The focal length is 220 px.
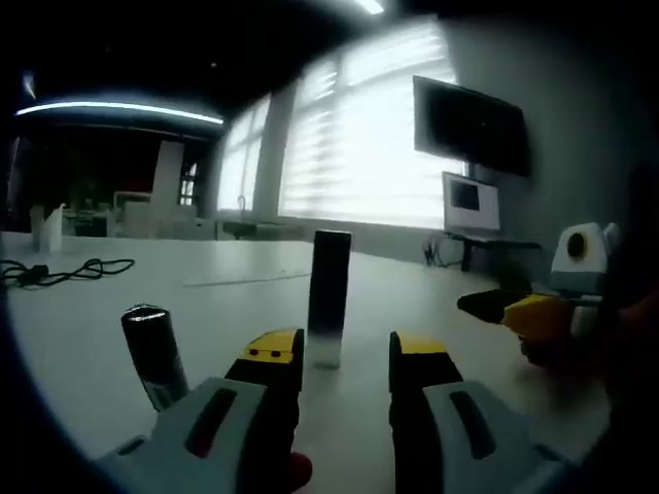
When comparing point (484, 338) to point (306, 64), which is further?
point (306, 64)

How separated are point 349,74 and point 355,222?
1.400m

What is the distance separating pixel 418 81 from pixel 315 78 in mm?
1747

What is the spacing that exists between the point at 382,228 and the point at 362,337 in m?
1.200

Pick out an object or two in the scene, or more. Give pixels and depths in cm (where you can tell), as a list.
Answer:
- small cap (151, 355)
- white table (94, 340)
- tall dark bottle (330, 297): 17.0 cm

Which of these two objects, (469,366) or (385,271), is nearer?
(469,366)

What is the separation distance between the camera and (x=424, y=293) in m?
0.427

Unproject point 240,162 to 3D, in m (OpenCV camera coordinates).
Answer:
(-1.533, -1.214, 3.120)

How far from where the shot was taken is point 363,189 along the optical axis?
1524 mm

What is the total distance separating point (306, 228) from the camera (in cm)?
195.9

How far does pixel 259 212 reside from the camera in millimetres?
2593

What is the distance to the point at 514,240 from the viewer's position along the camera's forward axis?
2.591 ft

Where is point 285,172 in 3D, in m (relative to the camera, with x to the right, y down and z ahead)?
(-0.537, -0.698, 2.218)

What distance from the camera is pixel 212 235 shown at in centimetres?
245.7

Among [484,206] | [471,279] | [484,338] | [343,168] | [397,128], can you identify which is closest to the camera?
[484,338]

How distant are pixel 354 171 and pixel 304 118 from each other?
3.258ft

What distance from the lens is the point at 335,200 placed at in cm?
172.5

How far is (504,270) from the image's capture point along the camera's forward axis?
0.824 m
